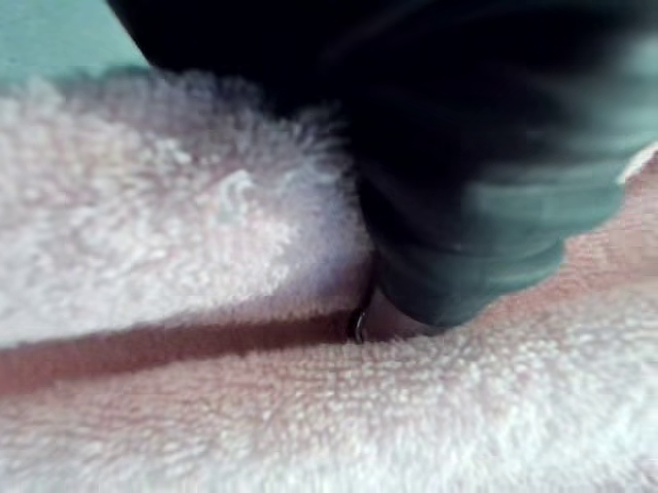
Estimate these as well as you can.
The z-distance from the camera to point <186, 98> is 79 mm.
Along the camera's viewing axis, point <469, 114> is 60 mm out.
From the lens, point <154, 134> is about 80 mm away.
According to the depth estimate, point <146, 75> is 76 mm from the camera.
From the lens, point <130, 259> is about 89 mm away.
